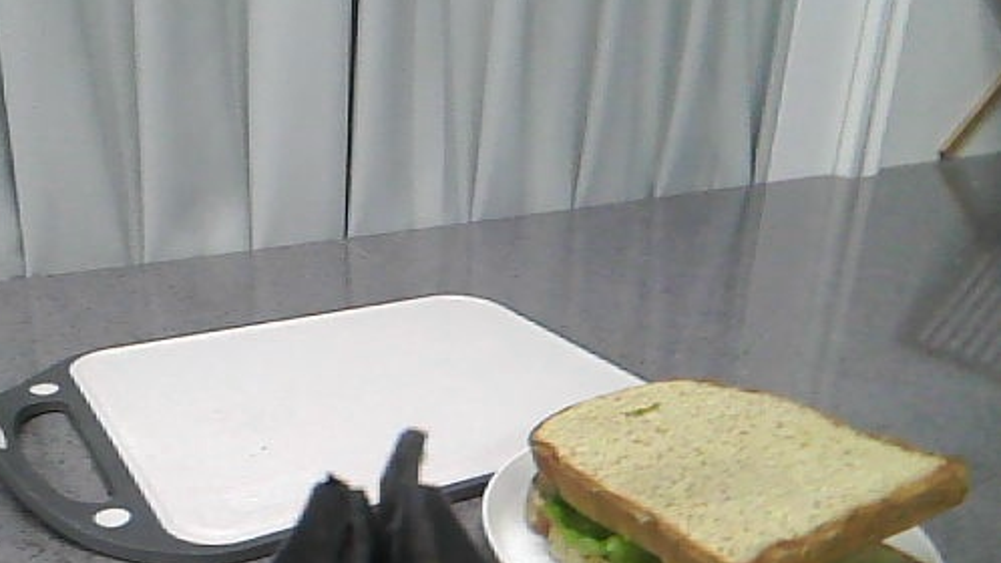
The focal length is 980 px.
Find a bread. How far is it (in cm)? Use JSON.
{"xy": [750, 489], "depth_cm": 36.1}
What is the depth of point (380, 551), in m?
0.117
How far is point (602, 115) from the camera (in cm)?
99.1
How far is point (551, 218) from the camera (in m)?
0.977
